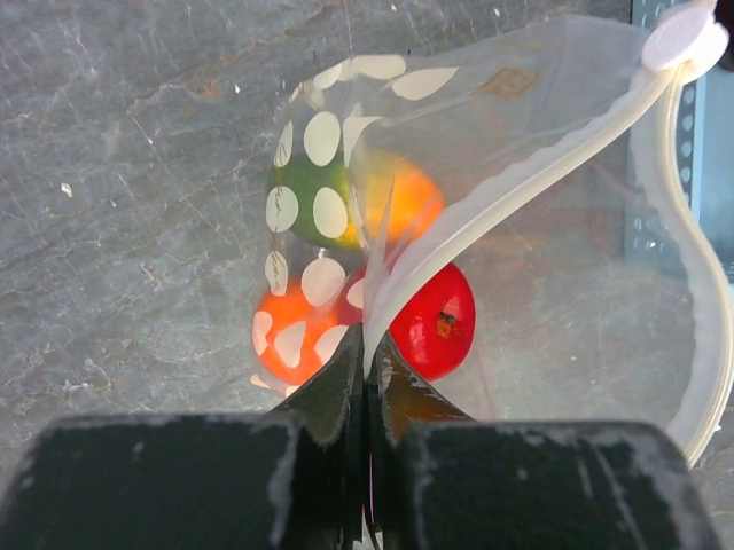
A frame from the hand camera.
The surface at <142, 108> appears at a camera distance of 314 millimetres.
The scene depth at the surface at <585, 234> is 335 millimetres.
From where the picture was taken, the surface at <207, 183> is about 323 millimetres away.
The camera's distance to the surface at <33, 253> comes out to 327 millimetres.
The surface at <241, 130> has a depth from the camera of 318 millimetres.
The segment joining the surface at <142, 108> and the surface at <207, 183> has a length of 68 millimetres.
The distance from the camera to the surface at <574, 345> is 346 millimetres.
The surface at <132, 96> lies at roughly 313 millimetres from the camera.
